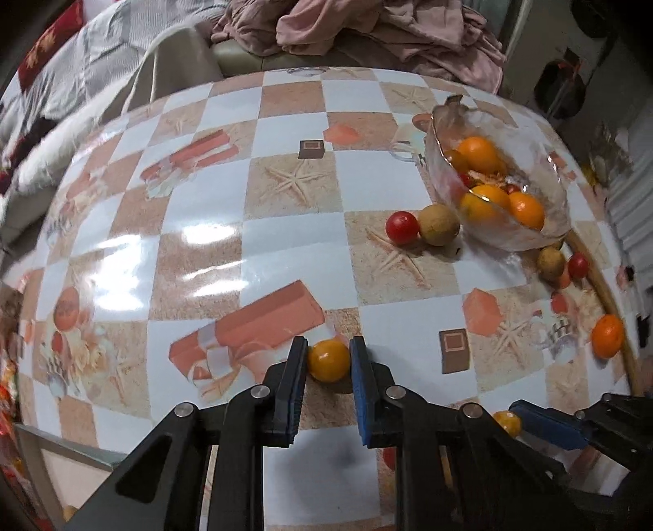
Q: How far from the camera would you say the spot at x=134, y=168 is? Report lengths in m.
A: About 0.183m.
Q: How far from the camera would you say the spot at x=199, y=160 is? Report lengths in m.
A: About 0.180m.
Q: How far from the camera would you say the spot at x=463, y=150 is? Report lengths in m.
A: About 0.158m.
